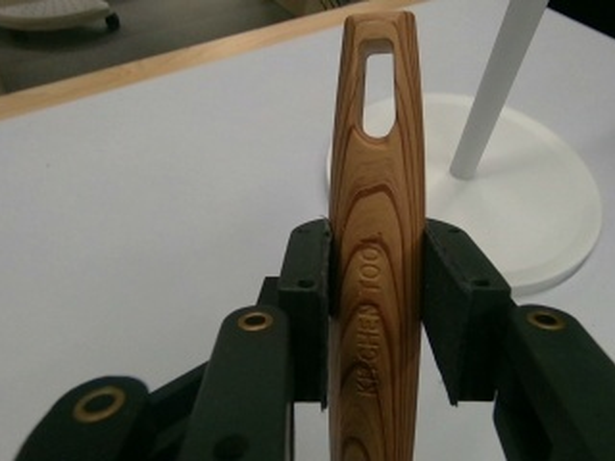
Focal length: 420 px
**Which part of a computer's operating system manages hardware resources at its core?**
The kernel

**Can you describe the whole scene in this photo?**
A dark gripper with brass-coloured rings at its joints holds an upright wood-grain handle marked "KITCHEN TOOL". Behind it is a white surface with a light wood edge, on which a round white base with a slanted-looking pole stands. A grey floor is visible in the upper left.

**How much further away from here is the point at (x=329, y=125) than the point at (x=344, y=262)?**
The gap is 27 centimetres.

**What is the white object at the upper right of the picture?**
A round base with a pole

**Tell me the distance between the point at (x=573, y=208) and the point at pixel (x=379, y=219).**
Roughly 28 centimetres in a straight line.

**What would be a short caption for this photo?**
Gripper holding a kitchen tool handle

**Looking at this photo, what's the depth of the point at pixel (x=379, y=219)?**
That's 9 centimetres.

